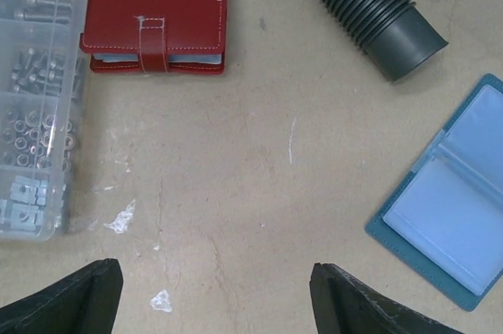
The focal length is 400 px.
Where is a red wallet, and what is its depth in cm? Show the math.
Position in the image: (155, 27)
Opposite edges: (85, 25), (226, 28)
Size in the image = √((226 - 85)² + (28 - 25)²) = 141 px
Actual size ≈ 10.2 cm
Distance from the camera = focal length · actual size / size in the image = 400 · 10.2 / 141 = 28.9 cm
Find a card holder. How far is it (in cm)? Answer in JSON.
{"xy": [497, 169], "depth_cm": 30.4}
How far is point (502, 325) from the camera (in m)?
0.305
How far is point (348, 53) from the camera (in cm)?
31.7
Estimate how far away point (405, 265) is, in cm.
30.8
